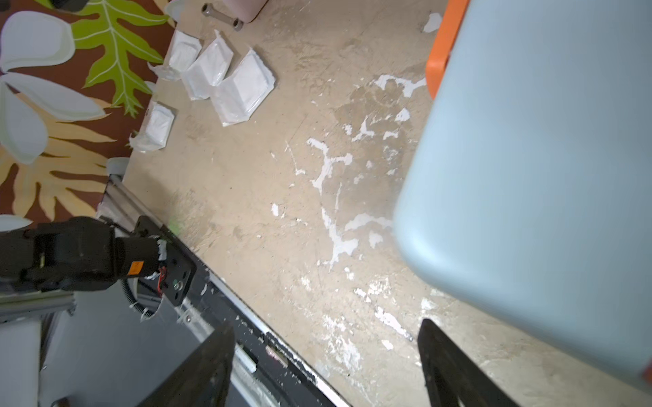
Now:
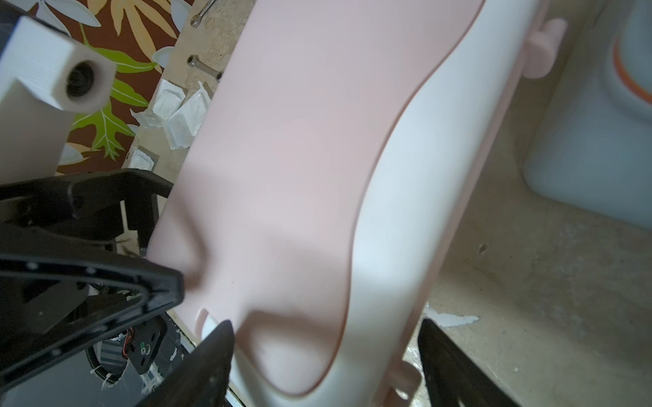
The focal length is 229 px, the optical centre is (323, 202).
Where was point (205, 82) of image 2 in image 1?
[221, 31]
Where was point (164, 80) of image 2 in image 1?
[179, 32]
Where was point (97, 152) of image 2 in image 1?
[117, 108]
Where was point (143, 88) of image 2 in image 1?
[157, 44]
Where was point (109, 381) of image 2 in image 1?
[147, 314]
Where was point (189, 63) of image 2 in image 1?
[204, 12]
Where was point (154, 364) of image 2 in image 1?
[187, 298]
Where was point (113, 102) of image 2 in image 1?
[130, 57]
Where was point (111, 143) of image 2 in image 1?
[130, 100]
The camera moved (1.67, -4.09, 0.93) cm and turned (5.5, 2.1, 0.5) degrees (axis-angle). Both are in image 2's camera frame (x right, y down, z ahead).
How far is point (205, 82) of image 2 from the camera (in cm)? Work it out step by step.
Match in image 1: (221, 31)
Lens distortion: small, but non-square pixels can throw off triangulation
Estimated depth ≈ 43.8 cm
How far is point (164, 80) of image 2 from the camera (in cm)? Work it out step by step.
Match in image 1: (179, 32)
Lens distortion: small, but non-square pixels can throw off triangulation
Estimated depth ≈ 49.5 cm
